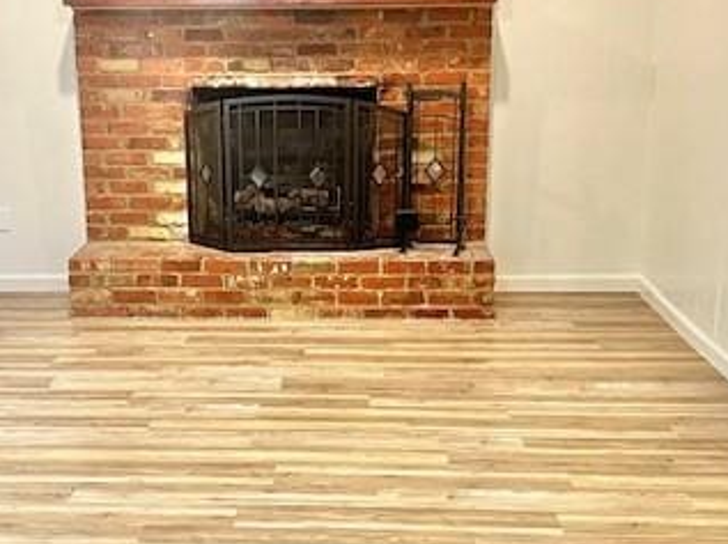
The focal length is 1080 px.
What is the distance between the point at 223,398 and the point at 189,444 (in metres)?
0.47

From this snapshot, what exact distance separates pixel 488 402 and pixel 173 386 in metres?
1.18

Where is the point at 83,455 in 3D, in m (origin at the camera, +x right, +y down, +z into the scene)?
(-0.89, 0.59, 3.39)

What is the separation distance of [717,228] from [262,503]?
2.33 meters

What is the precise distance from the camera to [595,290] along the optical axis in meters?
5.59

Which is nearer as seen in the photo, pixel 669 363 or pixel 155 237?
pixel 669 363

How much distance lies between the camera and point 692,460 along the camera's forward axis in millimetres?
3412

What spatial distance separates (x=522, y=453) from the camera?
3.44m

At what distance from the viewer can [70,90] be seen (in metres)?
5.35

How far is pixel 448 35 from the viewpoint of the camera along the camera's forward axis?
529 cm

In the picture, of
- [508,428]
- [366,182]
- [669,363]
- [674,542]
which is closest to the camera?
[674,542]

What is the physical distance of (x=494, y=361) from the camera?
174 inches

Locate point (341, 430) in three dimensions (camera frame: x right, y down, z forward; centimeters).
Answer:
(-8, 53, 362)

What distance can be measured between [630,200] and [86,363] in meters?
2.83

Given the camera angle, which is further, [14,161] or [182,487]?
[14,161]

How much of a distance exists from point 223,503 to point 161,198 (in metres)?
2.68

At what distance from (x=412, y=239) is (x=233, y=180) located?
0.93m

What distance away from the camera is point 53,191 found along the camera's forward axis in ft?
17.9

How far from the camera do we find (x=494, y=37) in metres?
5.34

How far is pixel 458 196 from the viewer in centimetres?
529

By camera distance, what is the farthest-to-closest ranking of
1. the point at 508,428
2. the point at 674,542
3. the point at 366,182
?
the point at 366,182 → the point at 508,428 → the point at 674,542

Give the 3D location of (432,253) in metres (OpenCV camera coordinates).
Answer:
(0.32, -0.09, 5.16)

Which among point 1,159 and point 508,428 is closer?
point 508,428
